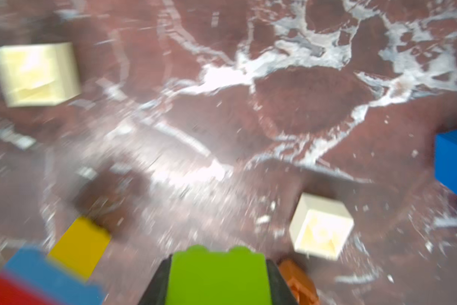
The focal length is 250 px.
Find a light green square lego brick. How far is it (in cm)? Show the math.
Pixel: (218, 299)
Edges: (165, 301), (271, 301)
Size in pixels = 271 - 165 = 106 px
Physical size ~ 3.1 cm
Distance = focal length * physical size / size in pixels = 250 * 3.1 / 106 = 7.3 cm
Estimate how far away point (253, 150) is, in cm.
18.3
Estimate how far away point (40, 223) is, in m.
0.216
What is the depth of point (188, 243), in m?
0.215
